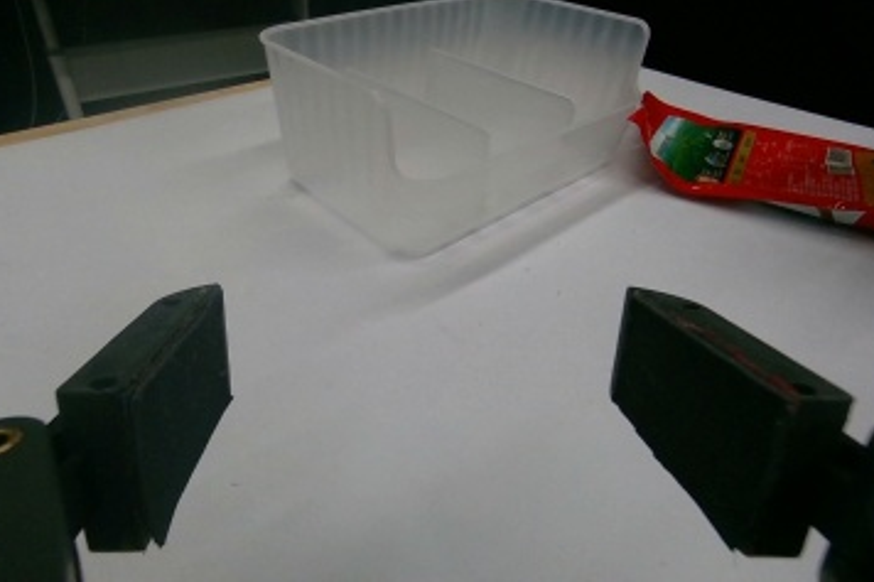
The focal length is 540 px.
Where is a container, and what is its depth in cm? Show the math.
Location: (460, 97)
Endpoints: (285, 151), (638, 90)
Apparent size = √((638 - 285)² + (151 - 90)²) = 358 px
Real size ≈ 24.9 cm
Depth = focal length × real size / apparent size = 540 × 24.9 / 358 = 37.6 cm
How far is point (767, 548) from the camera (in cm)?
6.9
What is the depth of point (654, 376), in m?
0.087
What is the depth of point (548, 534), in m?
0.182
